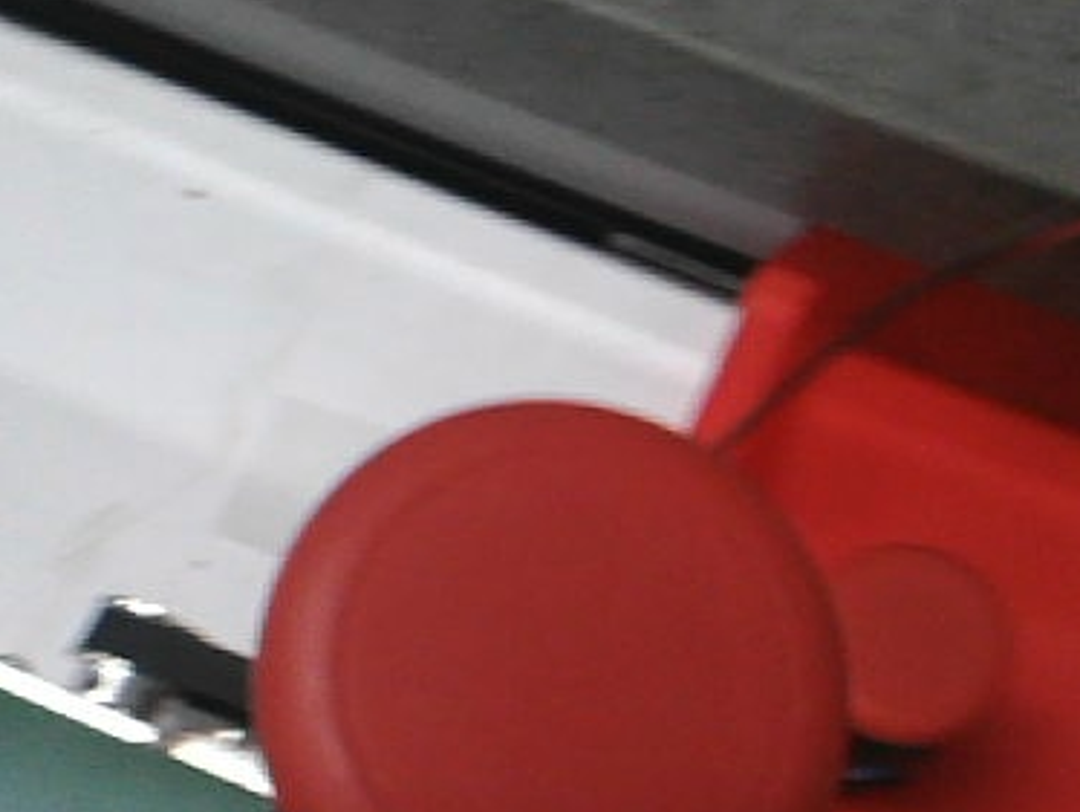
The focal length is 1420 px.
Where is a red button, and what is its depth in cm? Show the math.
Position in the image: (552, 703)
Edges: (259, 723), (837, 670)
Apparent span = sqrt((837 - 259)^2 + (723 - 670)^2) = 580 px
Actual span ≈ 3.5 cm
Depth = focal length * actual span / apparent span = 1420 * 3.5 / 580 = 8.6 cm
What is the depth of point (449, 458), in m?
0.089
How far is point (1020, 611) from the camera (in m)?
0.337
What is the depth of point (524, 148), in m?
0.359
